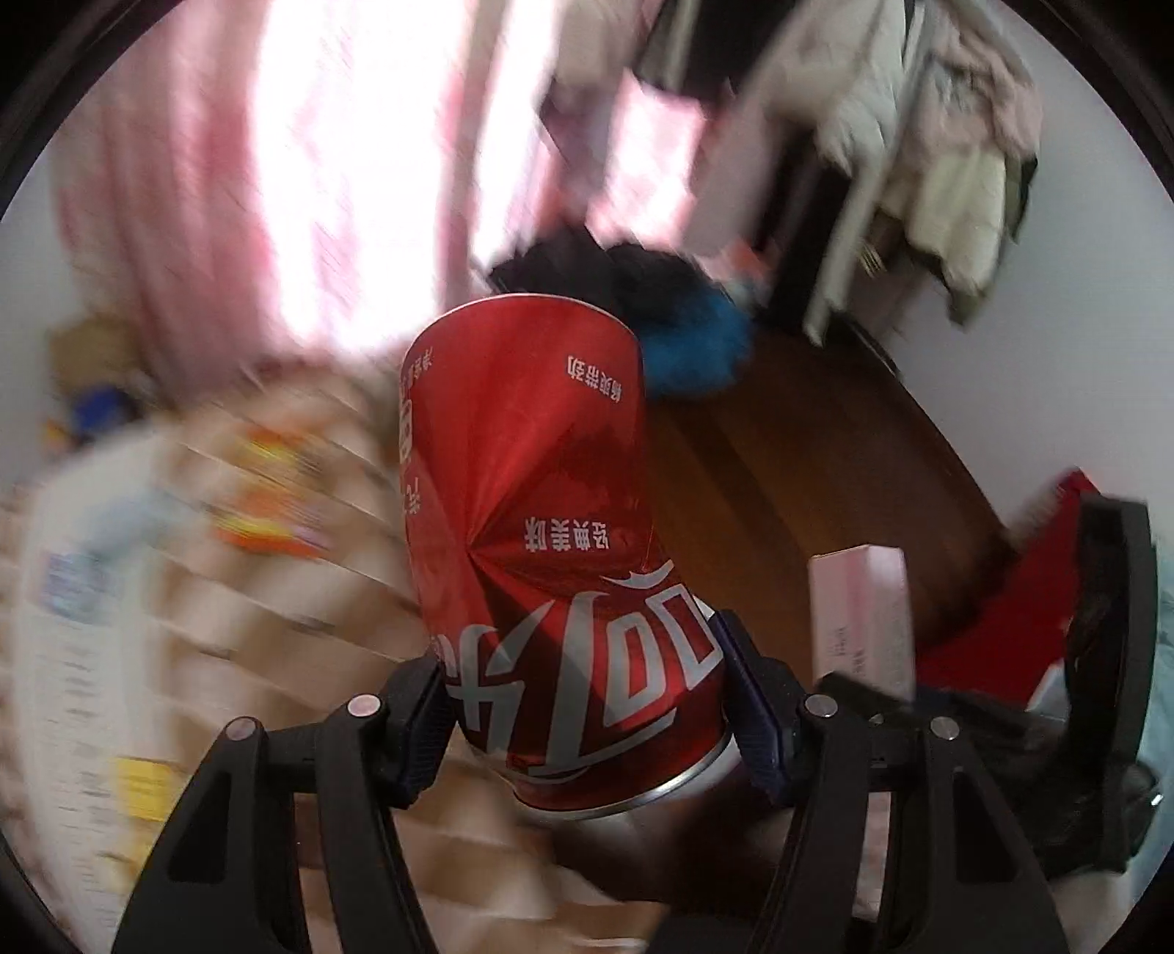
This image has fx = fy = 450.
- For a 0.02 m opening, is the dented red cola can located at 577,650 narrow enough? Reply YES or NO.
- NO
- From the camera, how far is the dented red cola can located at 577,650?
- 7.8 cm
